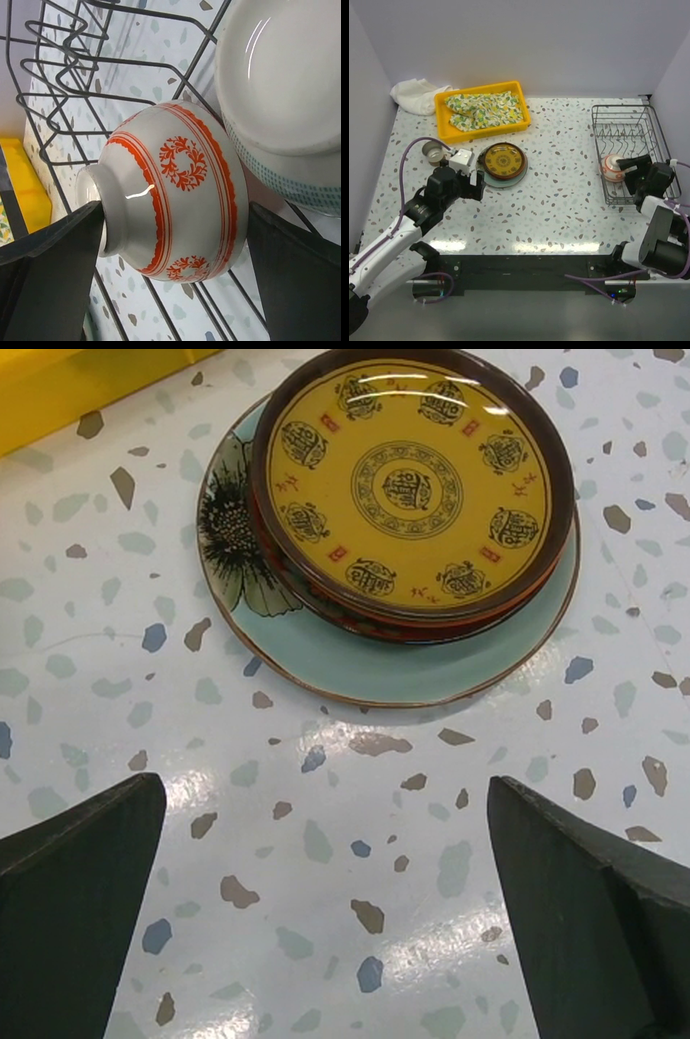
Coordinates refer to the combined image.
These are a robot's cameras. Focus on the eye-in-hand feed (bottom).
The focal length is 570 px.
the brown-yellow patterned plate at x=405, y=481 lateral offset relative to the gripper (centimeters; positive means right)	3.3
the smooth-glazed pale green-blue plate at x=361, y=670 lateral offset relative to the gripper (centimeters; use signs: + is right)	1.2
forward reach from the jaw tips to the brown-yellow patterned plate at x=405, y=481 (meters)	0.178
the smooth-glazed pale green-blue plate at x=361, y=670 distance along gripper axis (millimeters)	111
